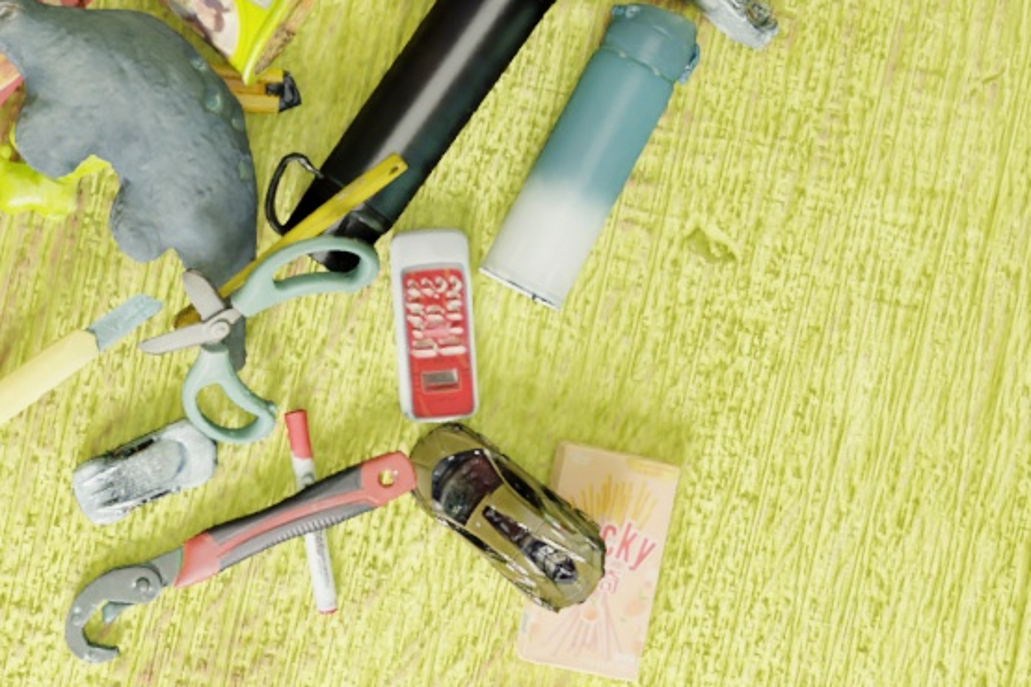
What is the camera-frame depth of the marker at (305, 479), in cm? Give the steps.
Opposite edges: (293, 410), (328, 614)
True size across the view ~ 14.5 cm
Apparent size = sqrt((328 - 293)**2 + (614 - 410)**2) = 207 px
Focal length ~ 1710 px
Depth = focal length * true size / apparent size = 1710 * 14.5 / 207 = 119.8 cm
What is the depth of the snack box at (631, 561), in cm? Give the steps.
Opposite edges: (620, 454), (574, 671)
True size across the view ~ 15.7 cm
Apparent size = sqrt((620 - 574)**2 + (671 - 454)**2) = 222 px
Depth = focal length * true size / apparent size = 1710 * 15.7 / 222 = 120.9 cm
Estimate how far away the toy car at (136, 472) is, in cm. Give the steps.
Opposite edges: (77, 503), (213, 441)
True size across the view ~ 10.4 cm
Apparent size = sqrt((213 - 77)**2 + (503 - 441)**2) = 149 px
Depth = focal length * true size / apparent size = 1710 * 10.4 / 149 = 119.4 cm
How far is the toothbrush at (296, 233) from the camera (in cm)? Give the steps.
Opposite edges: (172, 324), (397, 155)
True size across the view ~ 18.7 cm
Apparent size = sqrt((397 - 172)**2 + (324 - 155)**2) = 281 px
Depth = focal length * true size / apparent size = 1710 * 18.7 / 281 = 113.8 cm
